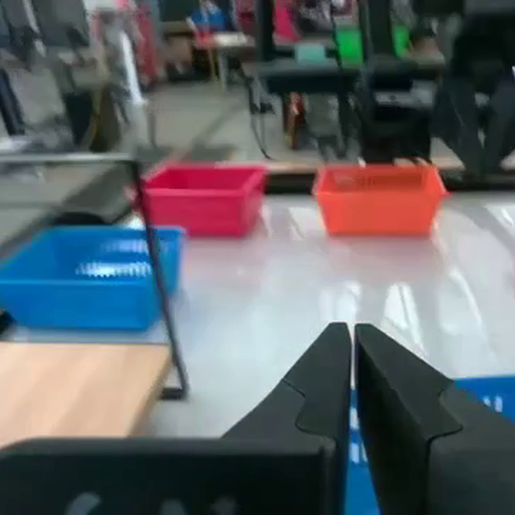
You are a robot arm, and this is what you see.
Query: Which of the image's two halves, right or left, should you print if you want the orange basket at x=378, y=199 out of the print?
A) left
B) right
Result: A)
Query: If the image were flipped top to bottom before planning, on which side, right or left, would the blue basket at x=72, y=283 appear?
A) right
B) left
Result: B)
